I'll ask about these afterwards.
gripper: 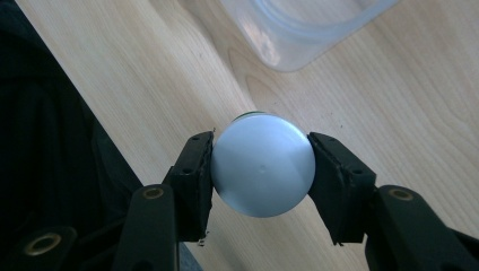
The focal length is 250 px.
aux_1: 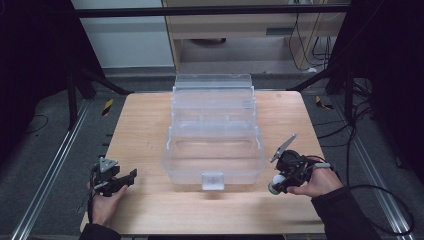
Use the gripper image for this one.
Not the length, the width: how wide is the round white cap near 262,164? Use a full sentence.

The breadth of the round white cap near 262,164 is about 3.7 centimeters.

